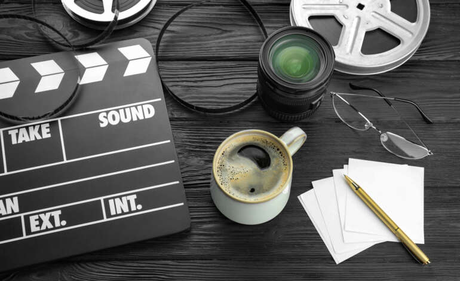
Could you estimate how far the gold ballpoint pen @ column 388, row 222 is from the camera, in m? It's roughly 0.776 m from the lens.
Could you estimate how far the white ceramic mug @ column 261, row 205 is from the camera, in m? It's roughly 0.728 m from the lens.
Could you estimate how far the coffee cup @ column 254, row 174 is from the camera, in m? It's roughly 0.756 m from the lens.
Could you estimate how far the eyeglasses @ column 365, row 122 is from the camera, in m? It's roughly 0.826 m from the lens.
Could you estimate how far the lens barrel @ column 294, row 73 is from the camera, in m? It's roughly 0.778 m from the lens.
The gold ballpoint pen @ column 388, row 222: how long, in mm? around 137 mm
